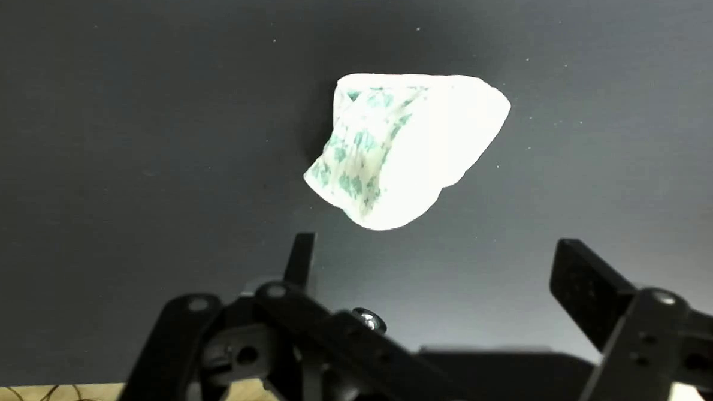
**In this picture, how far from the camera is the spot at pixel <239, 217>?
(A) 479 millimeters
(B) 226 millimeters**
A

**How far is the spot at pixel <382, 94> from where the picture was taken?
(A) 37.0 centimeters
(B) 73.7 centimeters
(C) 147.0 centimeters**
A

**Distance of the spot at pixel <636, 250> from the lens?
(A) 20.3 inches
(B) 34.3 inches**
A

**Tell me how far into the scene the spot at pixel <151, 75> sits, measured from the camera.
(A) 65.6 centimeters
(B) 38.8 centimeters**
B

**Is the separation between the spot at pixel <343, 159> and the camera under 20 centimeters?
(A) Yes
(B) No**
B

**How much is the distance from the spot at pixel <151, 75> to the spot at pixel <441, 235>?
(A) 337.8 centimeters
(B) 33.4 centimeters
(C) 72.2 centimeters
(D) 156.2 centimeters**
B

